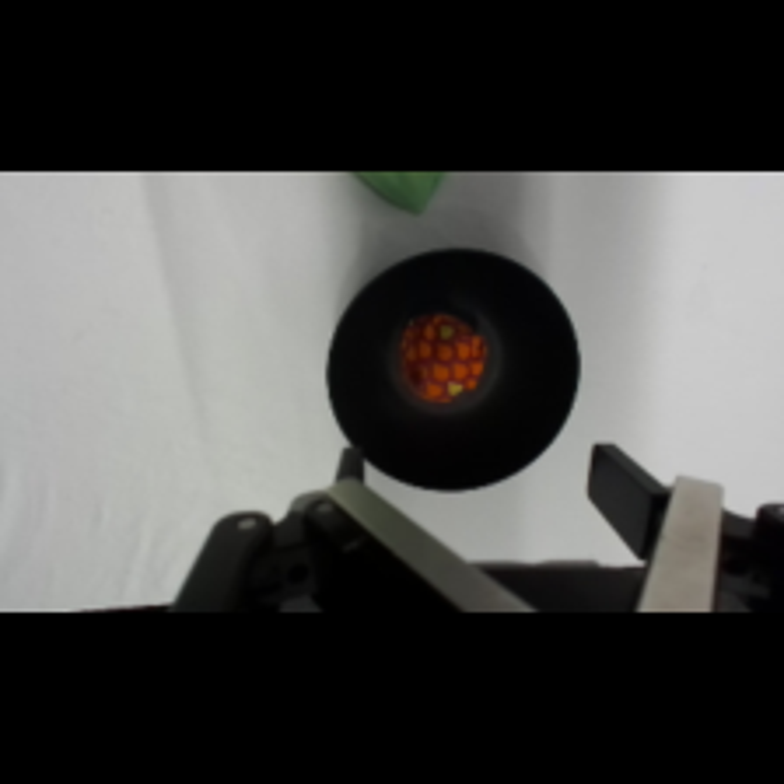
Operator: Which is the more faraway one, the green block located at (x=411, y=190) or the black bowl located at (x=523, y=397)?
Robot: The black bowl
